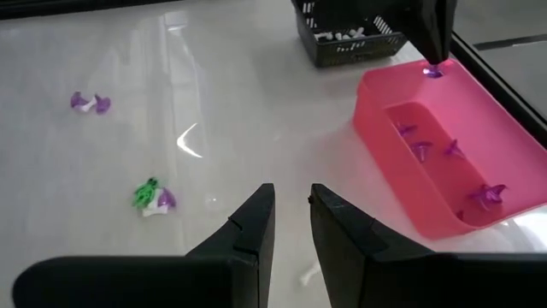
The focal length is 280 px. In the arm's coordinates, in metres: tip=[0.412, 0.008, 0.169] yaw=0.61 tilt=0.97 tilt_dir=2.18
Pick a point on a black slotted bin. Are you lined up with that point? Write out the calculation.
Black slotted bin: at (333, 52)
Spot straight below the gripper: (284, 281)
Gap right in the picture ≈ 0.072 m
Gap up in the picture ≈ 0.277 m
Picture right, in the arm's axes = (cos(yaw), sin(yaw)) = (cos(0.61), sin(0.61)) = (0.820, 0.573)
Picture up, in the arm's axes = (-sin(yaw), cos(yaw)) = (-0.573, 0.820)
Move = gap right × picture right + gap up × picture up = 0.072 × (0.820, 0.573) + 0.277 × (-0.573, 0.820) = (-0.100, 0.268) m
Goal = tip + move = (0.412, 0.008) + (-0.100, 0.268) = (0.312, 0.276) m
Length of the move = √((-0.100)² + 0.268²) = 0.286 m
Lined up (within 0.02 m)? 0.286 ≥ 0.02, so no
